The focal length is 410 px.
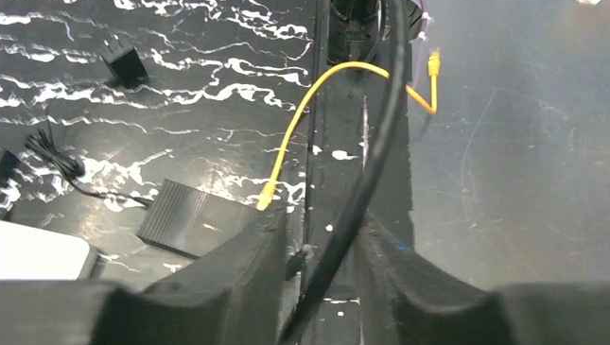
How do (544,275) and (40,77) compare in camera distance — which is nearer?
(544,275)

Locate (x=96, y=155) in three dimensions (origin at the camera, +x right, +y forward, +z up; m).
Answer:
(-0.237, 0.474, 0.020)

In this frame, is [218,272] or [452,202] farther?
[452,202]

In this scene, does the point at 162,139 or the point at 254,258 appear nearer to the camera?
the point at 254,258

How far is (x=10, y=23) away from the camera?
54.2 cm

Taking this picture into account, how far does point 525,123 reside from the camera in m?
0.519

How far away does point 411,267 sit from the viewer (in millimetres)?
87

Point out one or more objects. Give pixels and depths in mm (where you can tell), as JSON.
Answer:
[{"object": "flat black switch", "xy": [200, 216], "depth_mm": 425}, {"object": "thick black cable", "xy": [392, 111]}, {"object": "plug", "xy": [265, 198], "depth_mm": 447}]

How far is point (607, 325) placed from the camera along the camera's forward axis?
0.031 m

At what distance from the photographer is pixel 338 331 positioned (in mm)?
414

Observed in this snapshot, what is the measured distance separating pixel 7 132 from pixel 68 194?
0.369 feet

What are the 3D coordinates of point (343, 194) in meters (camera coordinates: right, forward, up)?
(0.045, 0.471, -0.025)

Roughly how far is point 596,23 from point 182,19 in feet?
2.023

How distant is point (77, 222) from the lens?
443 millimetres

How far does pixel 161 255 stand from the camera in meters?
0.434

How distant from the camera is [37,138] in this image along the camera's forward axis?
18.40 inches

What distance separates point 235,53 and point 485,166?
35.1cm

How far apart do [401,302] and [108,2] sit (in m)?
0.628
